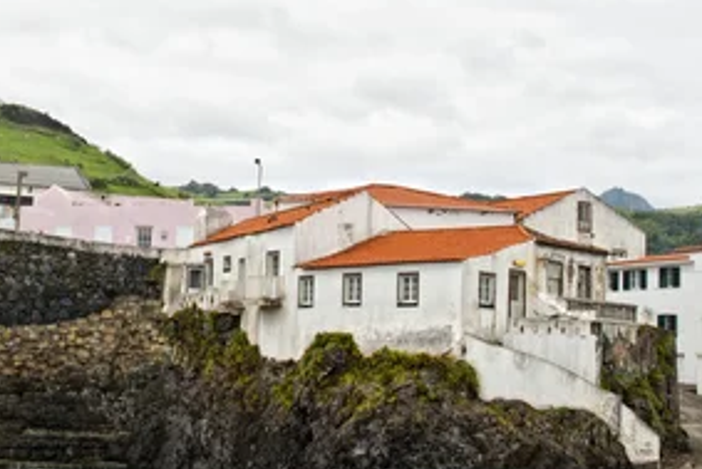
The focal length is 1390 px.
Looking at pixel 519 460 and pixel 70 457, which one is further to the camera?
pixel 70 457

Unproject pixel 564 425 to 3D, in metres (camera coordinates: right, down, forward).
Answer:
(6.31, 5.64, 41.99)

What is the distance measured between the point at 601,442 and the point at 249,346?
15410 millimetres

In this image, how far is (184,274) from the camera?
59.2 m

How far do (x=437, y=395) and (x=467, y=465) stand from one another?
278 centimetres

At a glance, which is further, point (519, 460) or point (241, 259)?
point (241, 259)

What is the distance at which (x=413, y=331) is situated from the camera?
46.5 m

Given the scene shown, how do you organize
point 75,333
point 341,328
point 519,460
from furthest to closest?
point 75,333, point 341,328, point 519,460

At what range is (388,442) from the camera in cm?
4212

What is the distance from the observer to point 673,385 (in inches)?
1952

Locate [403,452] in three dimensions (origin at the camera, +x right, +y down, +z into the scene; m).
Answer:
(1.53, 6.45, 41.86)

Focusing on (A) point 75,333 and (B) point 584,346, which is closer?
(B) point 584,346

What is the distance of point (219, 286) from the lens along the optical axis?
55.4 meters

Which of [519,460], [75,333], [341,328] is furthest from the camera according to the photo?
[75,333]

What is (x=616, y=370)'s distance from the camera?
45903 mm

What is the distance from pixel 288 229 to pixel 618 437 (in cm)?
1469

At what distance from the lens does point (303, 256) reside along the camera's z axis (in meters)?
50.7

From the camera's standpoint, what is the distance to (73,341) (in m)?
57.1

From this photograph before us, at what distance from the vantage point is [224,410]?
167 ft

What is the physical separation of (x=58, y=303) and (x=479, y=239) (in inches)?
753

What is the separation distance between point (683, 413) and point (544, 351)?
12.4 meters

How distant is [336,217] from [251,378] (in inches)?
263

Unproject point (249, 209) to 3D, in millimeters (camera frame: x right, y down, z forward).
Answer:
(-5295, -1292, 72493)
